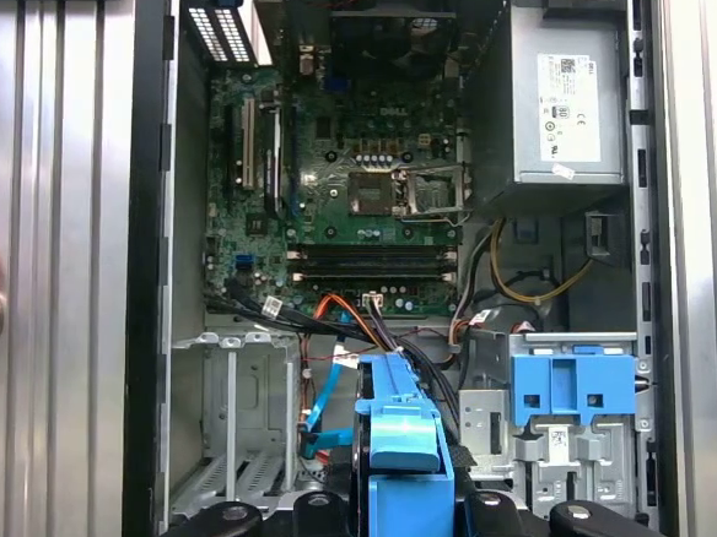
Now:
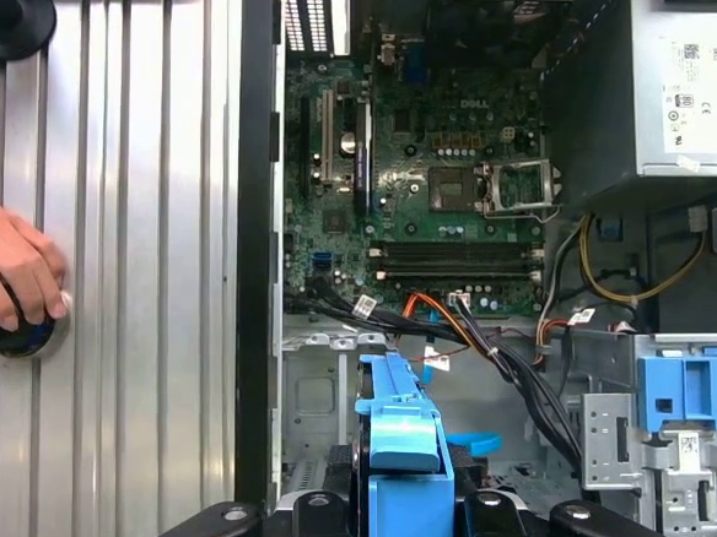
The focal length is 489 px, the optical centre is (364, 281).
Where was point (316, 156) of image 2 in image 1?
[238, 162]
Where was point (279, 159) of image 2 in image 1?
[171, 169]
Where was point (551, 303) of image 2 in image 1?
[465, 303]
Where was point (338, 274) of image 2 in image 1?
[258, 275]
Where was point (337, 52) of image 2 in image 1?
[260, 62]
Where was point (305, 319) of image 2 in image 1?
[229, 319]
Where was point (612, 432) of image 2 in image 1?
[485, 426]
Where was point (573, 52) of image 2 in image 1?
[478, 63]
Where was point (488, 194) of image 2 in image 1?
[404, 198]
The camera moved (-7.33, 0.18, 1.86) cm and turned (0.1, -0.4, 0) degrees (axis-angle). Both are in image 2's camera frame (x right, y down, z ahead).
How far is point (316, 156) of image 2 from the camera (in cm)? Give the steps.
Same point in image 1: (238, 162)
Lens distortion: small
With the camera's turn undone = (238, 162) rotated by (-0.1, 0.4, 0) degrees = (242, 163)
Disparity in x = 242 - 316 = -74 px
Pixels from centre = 242 - 364 = -122 px
Depth = (focal length * move right - pixels from centre * move ahead) / disparity = (489 * (-7.33) - (-122) * 1.86) / (-74) = (-3584.37 - (-226.92)) / (-74) = -3357.45 / (-74) = 45.4 cm
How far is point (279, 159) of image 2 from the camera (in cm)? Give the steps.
Same point in image 1: (171, 169)
Lens distortion: small
With the camera's turn undone = (171, 169) rotated by (-0.1, 0.4, 0) degrees = (175, 170)
Disparity in x = 175 - 279 = -104 px
Pixels from centre = 175 - 364 = -189 px
Depth = (focal length * move right - pixels from centre * move ahead) / disparity = (489 * (-7.33) - (-189) * 1.86) / (-104) = (-3584.37 - (-351.54)) / (-104) = -3232.83 / (-104) = 31.1 cm
